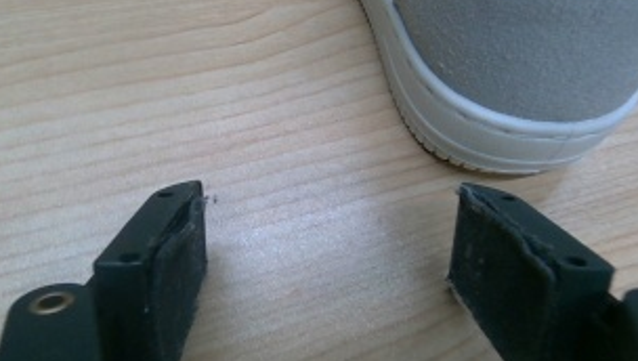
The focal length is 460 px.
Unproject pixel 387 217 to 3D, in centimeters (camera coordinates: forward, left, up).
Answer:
(12.0, -1.8, -1.0)

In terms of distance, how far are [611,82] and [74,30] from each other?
151 mm

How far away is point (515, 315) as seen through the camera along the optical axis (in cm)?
7.6

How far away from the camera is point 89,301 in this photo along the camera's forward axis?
61 millimetres

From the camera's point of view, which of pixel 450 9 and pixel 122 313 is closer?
pixel 122 313

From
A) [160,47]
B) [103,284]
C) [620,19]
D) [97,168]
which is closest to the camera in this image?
[103,284]

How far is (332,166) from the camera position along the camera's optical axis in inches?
4.96

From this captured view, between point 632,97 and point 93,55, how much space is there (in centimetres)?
14.9

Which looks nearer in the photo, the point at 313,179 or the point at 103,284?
the point at 103,284

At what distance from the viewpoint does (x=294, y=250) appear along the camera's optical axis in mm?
113

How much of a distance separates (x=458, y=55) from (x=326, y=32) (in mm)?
55

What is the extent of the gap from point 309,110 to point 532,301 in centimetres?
8.2

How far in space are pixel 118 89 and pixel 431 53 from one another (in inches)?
3.53

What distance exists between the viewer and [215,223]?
11.5 cm

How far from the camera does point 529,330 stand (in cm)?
7.2

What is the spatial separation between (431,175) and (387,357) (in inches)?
1.98

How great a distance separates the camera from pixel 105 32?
0.144 meters

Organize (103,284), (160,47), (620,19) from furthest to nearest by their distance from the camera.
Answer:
(160,47)
(620,19)
(103,284)

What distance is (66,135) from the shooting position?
0.124m

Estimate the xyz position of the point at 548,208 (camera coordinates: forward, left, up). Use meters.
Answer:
(0.126, -0.061, -0.008)

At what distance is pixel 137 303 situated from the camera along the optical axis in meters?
0.064

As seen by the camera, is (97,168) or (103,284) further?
(97,168)

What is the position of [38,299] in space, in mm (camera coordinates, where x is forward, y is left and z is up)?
(61, 39, -17)
